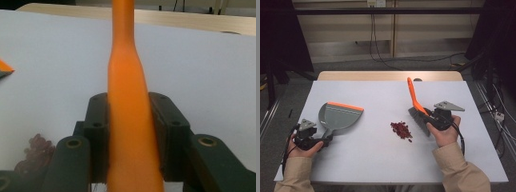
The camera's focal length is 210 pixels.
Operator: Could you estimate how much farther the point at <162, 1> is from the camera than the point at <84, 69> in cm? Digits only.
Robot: 111.9
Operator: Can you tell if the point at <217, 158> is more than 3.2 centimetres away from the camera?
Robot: Yes.
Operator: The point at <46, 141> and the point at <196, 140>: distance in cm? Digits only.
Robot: 17.1
